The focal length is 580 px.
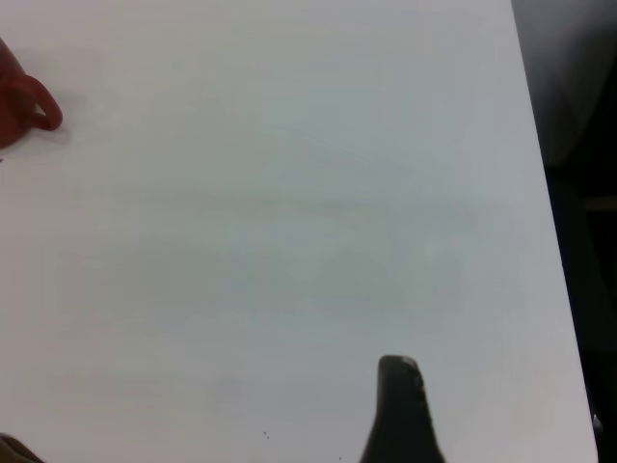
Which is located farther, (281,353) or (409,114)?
(409,114)

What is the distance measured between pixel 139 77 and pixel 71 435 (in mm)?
355

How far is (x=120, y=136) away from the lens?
1.863ft

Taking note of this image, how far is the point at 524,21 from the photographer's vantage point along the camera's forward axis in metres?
1.002

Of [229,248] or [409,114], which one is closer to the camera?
[229,248]

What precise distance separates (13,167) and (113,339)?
0.200m

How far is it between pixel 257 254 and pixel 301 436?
15.7 centimetres

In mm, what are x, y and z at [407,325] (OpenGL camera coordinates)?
(86, -74, -487)

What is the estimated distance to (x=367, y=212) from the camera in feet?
1.770

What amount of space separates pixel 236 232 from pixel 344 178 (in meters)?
0.117

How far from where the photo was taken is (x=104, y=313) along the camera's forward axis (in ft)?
1.573

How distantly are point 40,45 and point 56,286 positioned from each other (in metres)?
0.285

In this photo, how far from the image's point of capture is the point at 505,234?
535 millimetres

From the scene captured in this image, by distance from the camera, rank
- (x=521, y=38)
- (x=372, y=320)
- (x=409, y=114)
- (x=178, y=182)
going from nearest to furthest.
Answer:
(x=372, y=320) → (x=178, y=182) → (x=409, y=114) → (x=521, y=38)

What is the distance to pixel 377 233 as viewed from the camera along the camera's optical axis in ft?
1.736

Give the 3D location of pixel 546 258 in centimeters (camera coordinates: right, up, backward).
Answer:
(21.5, -2.0, -52.4)

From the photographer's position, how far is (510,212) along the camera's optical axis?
21.54 inches

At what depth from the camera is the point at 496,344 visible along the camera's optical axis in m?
0.483

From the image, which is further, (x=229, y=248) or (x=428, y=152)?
(x=428, y=152)

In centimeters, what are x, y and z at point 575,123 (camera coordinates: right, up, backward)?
(53.7, 22.3, -117.0)

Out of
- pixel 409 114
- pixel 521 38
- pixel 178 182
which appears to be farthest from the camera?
pixel 521 38

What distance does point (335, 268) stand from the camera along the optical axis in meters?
0.509

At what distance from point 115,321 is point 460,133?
372 millimetres
